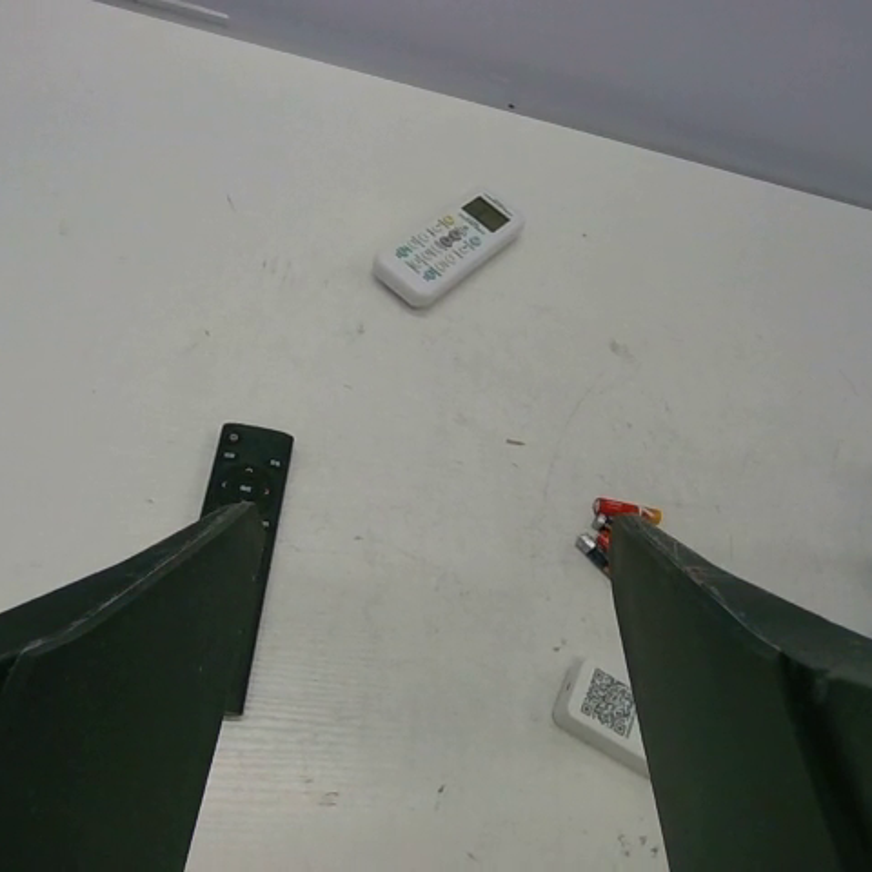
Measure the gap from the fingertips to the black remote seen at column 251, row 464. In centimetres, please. 25.3 cm
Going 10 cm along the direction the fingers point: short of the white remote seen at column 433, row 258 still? Yes
